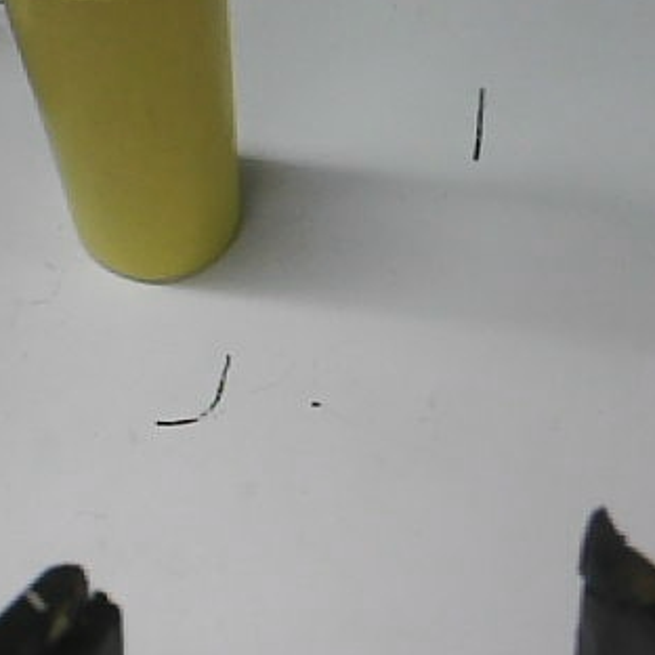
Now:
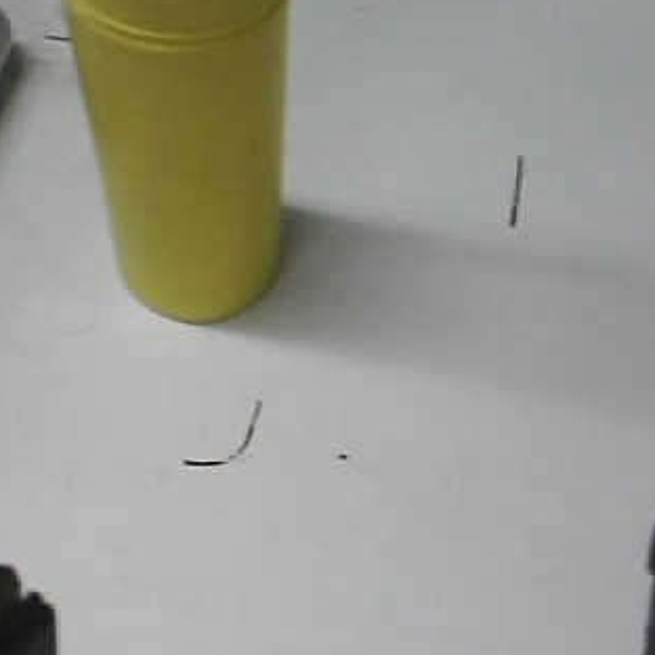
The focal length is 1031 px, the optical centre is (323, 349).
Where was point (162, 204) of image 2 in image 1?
[112, 162]
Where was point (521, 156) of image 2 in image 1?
[483, 87]
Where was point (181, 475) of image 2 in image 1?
[154, 436]
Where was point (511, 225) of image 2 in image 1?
[474, 159]
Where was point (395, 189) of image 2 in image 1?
[358, 133]
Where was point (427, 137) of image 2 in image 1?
[387, 77]
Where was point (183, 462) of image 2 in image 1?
[155, 423]
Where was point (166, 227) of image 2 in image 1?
[120, 186]
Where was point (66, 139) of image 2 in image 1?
[17, 106]
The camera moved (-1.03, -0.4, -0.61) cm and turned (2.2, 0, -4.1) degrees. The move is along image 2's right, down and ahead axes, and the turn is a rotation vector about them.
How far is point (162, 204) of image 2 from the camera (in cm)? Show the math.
Same point in image 1: (112, 162)
Lens distortion: small
With the camera's turn undone = (112, 162) rotated by (-2.2, 0, 4.1) degrees = (126, 188)
Disparity in x = 126 - 162 = -36 px
Pixels from centre = 126 - 323 = -197 px
Depth = (focal length · move right - pixels from centre · move ahead) / disparity = (1031 · (-1.03) - (-197) · (-0.61)) / (-36) = (-1061.93 - 120.17) / (-36) = -1182.1 / (-36) = 32.8 cm
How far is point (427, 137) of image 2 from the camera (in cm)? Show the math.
Same point in image 1: (387, 77)
Lens distortion: small
With the camera's turn undone = (387, 77) rotated by (-2.2, 0, 4.1) degrees = (404, 124)
Disparity in x = 404 - 427 = -23 px
Pixels from centre = 404 - 323 = 81 px
Depth = (focal length · move right - pixels from centre · move ahead) / disparity = (1031 · (-1.03) - 81 · (-0.61)) / (-23) = (-1061.93 - (-49.41)) / (-23) = -1012.52 / (-23) = 44.0 cm
